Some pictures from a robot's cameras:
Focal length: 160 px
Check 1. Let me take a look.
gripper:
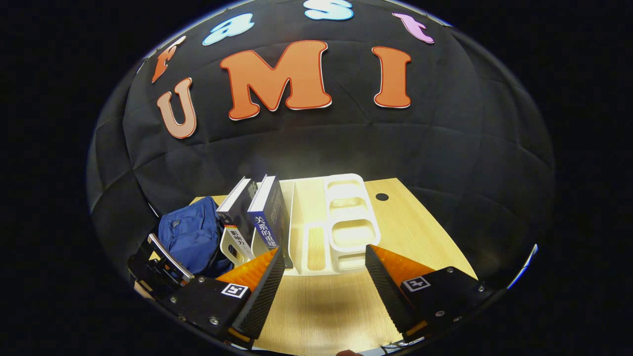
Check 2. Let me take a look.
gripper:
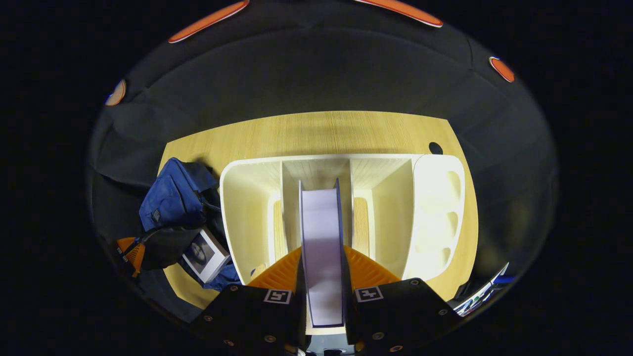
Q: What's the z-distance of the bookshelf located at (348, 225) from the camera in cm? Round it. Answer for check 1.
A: 31 cm
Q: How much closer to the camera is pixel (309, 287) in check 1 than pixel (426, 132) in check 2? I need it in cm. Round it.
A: 10 cm
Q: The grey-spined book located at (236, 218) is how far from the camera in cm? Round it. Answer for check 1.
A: 27 cm
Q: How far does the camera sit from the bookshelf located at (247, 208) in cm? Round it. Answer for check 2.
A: 25 cm
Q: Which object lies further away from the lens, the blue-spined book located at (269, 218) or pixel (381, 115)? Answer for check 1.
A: Pixel (381, 115)
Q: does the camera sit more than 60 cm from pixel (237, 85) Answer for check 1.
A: No
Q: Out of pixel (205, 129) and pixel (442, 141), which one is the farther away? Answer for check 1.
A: Pixel (442, 141)
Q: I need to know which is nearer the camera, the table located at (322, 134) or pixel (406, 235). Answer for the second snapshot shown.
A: Pixel (406, 235)
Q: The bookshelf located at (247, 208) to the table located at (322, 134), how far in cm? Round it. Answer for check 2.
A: 27 cm
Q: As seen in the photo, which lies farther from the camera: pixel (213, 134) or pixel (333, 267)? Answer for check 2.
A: Pixel (213, 134)
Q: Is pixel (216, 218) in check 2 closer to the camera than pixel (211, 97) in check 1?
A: Yes
